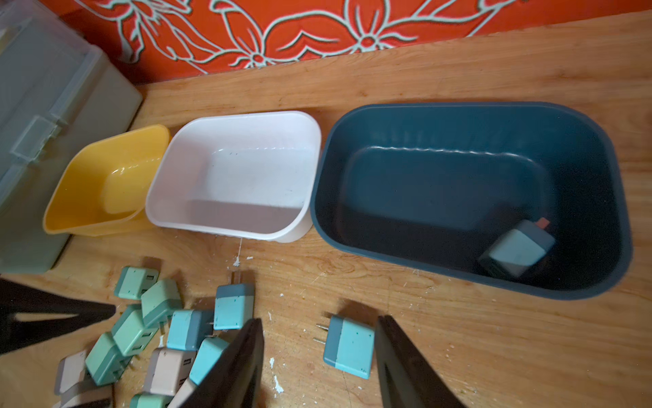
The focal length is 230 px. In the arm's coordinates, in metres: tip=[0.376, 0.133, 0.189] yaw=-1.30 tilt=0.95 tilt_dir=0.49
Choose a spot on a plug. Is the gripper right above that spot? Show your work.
Plug: pixel (349, 339)
Going straight down, the gripper lands at: (364, 324)
Error right in the image ≈ -0.015 m
Error up in the image ≈ -0.012 m
Image right, in the arm's axes = (cos(yaw), sin(yaw)) = (cos(-1.30), sin(-1.30)) = (0.267, -0.964)
Image up, in the arm's axes = (-sin(yaw), cos(yaw)) = (0.964, 0.267)
Move = error right · image right + error up · image up = -0.015 · (0.267, -0.964) + (-0.012) · (0.964, 0.267) = (-0.016, 0.011) m
Goal = tip + move = (0.376, 0.133) + (-0.016, 0.011) = (0.360, 0.144) m
Length of the move = √((-0.016)² + 0.011²) = 0.019 m
Lined up (within 0.02 m)? 0.019 < 0.02, so yes
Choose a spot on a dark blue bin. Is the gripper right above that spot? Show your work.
Dark blue bin: pixel (433, 176)
Going straight down, the gripper lands at: (364, 324)
Error right in the image ≈ 0.094 m
Error up in the image ≈ 0.151 m
Image right, in the arm's axes = (cos(yaw), sin(yaw)) = (cos(-1.30), sin(-1.30)) = (0.267, -0.964)
Image up, in the arm's axes = (-sin(yaw), cos(yaw)) = (0.964, 0.267)
Move = error right · image right + error up · image up = 0.094 · (0.267, -0.964) + 0.151 · (0.964, 0.267) = (0.171, -0.050) m
Goal = tip + move = (0.376, 0.133) + (0.171, -0.050) = (0.547, 0.083) m
Length of the move = √(0.171² + (-0.050)²) = 0.178 m
Lined up (within 0.02 m)? 0.178 ≥ 0.02, so no
